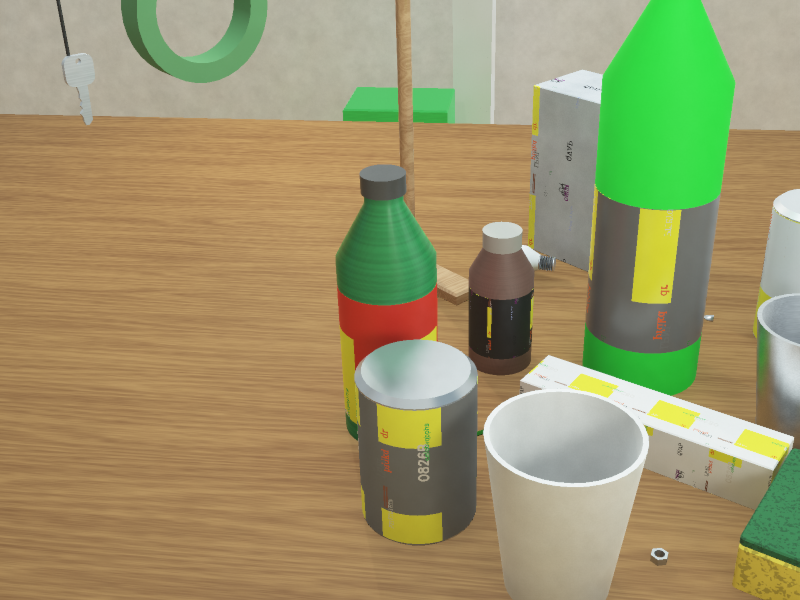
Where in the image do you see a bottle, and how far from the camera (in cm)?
(500, 302), 76.4 cm

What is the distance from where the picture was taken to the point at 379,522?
0.628 meters

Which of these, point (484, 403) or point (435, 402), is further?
point (484, 403)

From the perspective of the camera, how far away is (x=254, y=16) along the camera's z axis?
0.748m

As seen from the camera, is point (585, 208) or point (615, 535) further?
point (585, 208)

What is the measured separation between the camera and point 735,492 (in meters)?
0.652

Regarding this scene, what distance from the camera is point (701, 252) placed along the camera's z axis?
0.713m

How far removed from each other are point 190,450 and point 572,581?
300 millimetres

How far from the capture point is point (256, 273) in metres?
0.962

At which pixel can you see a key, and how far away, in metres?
[80,80], 0.675 metres

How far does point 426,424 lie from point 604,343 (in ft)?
0.749

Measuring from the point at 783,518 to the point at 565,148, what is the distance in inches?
16.79

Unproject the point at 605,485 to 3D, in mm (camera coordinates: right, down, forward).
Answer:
(104, 94, 513)

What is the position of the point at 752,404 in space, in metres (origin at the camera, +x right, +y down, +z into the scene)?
(0.262, 0.078, 0.752)

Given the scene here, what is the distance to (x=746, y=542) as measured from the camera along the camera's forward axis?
57.0 centimetres

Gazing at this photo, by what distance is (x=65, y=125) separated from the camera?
1360 millimetres

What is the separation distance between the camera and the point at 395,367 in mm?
607

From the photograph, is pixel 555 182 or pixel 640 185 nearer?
pixel 640 185

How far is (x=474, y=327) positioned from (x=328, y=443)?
0.493ft
